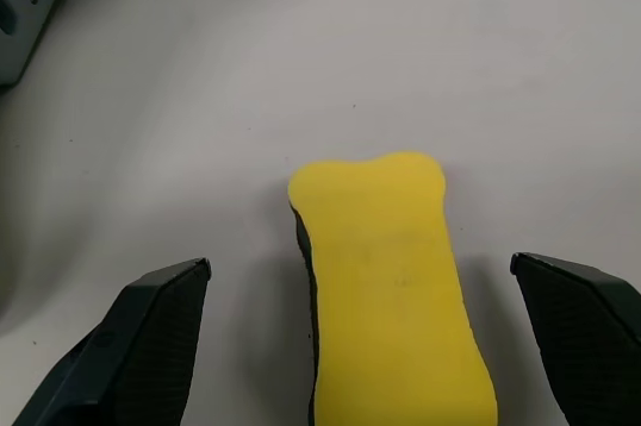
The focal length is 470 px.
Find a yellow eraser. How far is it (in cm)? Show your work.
Position in the image: (403, 382)
Edge pixels: (314, 317), (462, 303)
Size in the image = √((462 - 314)² + (317 - 303)²) = 149 px
Physical size ≈ 3.1 cm
Depth = focal length × physical size / size in the image = 470 × 3.1 / 149 = 9.8 cm
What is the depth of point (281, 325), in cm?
11.2
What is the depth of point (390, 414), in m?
0.087
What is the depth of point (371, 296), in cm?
9.8
